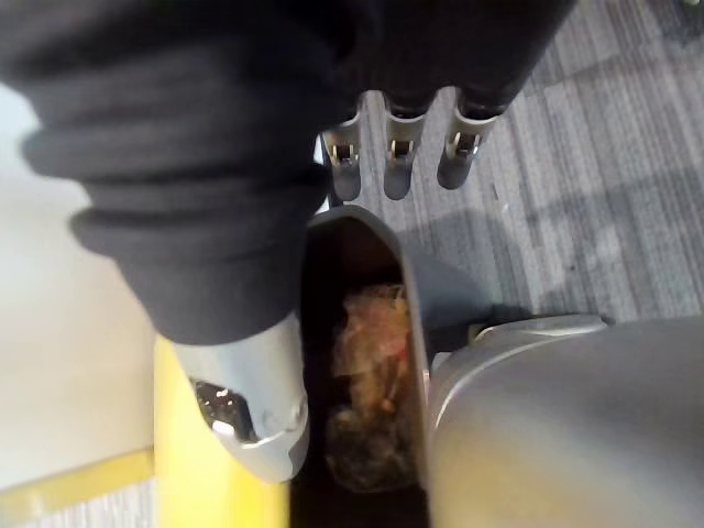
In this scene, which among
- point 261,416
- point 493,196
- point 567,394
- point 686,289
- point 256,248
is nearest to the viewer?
point 256,248

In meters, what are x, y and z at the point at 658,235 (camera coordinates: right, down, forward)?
(0.449, -0.055, 0.472)

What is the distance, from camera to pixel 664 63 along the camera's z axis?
485 millimetres

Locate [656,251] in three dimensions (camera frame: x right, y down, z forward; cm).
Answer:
(44.5, -3.3, 47.2)

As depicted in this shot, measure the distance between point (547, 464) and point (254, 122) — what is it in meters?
0.116

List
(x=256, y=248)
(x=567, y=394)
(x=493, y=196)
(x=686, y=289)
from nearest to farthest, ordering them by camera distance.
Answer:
(x=256, y=248) < (x=567, y=394) < (x=686, y=289) < (x=493, y=196)

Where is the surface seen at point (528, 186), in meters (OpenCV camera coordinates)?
(0.319, -0.152, 0.575)

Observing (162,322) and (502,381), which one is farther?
(502,381)

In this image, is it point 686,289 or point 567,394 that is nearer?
point 567,394

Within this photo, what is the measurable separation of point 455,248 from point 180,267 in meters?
0.632

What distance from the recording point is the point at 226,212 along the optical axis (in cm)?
5.2

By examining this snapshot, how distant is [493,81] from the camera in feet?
0.226

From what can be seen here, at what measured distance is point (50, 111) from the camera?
0.039m

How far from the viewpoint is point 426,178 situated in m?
0.688

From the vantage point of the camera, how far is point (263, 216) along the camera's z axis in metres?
0.055

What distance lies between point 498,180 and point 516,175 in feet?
0.095

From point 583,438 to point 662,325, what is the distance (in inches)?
3.51

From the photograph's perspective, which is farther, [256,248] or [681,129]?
[681,129]

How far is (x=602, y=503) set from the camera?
0.259ft

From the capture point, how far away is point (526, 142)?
58.5 centimetres

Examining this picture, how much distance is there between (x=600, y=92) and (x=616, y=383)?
62.1 cm

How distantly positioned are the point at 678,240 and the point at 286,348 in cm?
61.8

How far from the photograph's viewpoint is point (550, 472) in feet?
0.310
